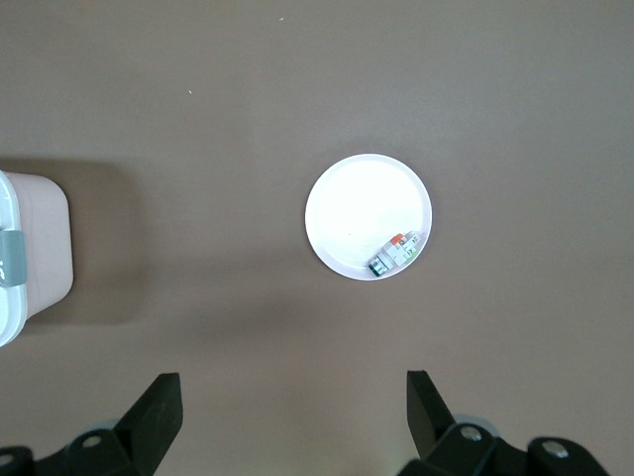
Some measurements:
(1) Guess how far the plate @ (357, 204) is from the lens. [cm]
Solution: 57.1 centimeters
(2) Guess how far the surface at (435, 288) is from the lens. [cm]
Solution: 58.8 centimeters
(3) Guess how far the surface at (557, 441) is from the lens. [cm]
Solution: 9.7 centimeters
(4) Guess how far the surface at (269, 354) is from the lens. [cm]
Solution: 60.7 centimeters
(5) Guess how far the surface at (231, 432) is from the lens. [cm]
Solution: 62.6 centimeters
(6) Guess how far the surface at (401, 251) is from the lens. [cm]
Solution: 54.7 centimeters
